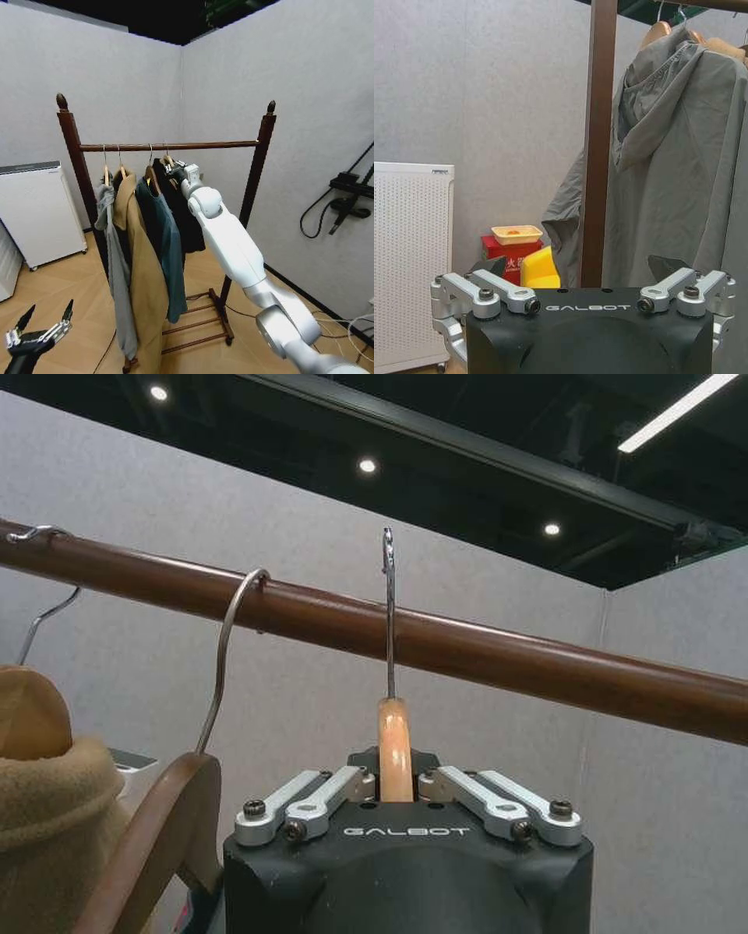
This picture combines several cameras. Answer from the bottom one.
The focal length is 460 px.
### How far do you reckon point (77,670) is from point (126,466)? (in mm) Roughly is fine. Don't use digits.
Four hundred twenty-six millimetres

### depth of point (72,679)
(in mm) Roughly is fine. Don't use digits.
Eight hundred ninety-six millimetres

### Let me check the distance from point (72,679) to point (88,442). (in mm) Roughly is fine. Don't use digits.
Four hundred eighty-six millimetres

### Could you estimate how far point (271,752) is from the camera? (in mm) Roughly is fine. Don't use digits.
Nine hundred fifty-nine millimetres

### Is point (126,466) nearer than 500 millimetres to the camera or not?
No

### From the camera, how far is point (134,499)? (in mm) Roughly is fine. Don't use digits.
Nine hundred thirty-four millimetres

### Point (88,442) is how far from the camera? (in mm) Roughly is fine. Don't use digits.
Nine hundred twenty-five millimetres

